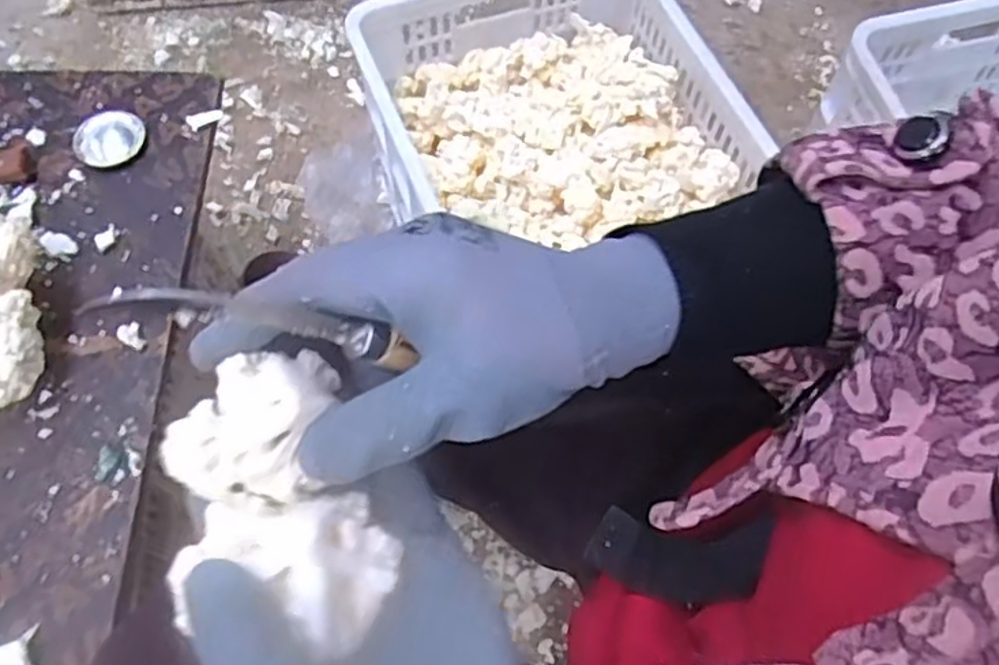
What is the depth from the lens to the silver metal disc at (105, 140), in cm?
78.3
